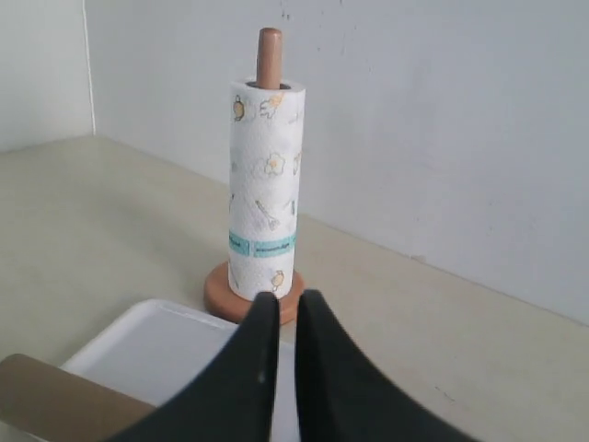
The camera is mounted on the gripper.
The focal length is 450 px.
the surface at (317, 273) distance to camera ... 64.9 cm.
the tray at (157, 350) distance to camera ... 48.4 cm.
the roll at (265, 183) distance to camera ... 48.1 cm.
the surface at (172, 175) distance to camera ... 93.2 cm.
the surface at (88, 43) distance to camera ... 101.7 cm.
the surface at (167, 212) distance to camera ... 78.2 cm.
